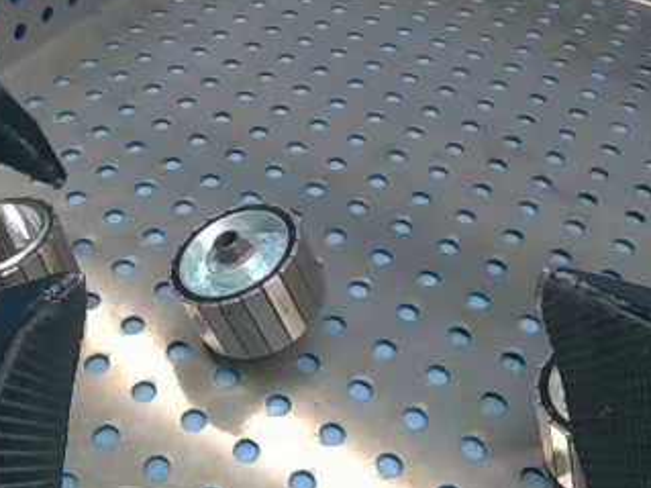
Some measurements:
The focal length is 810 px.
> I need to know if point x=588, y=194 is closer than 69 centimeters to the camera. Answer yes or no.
yes
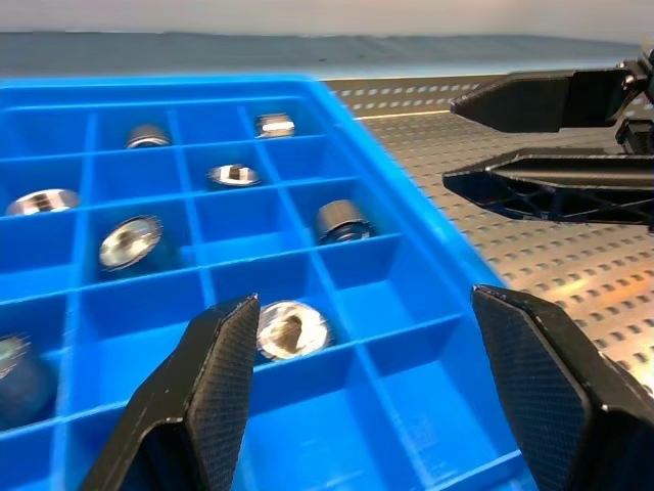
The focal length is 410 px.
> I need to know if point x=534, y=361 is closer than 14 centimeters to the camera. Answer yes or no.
yes
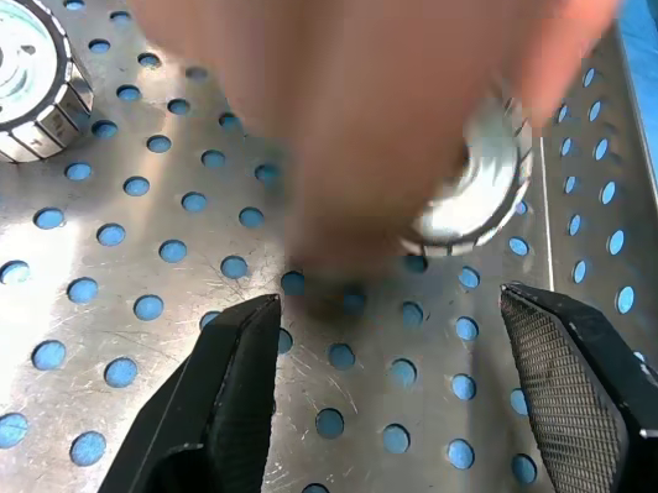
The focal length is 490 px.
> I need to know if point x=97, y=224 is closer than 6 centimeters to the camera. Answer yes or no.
no
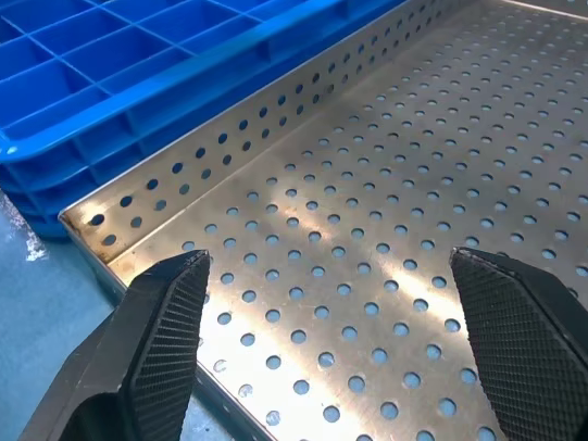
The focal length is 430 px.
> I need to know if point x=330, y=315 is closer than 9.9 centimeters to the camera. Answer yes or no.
no
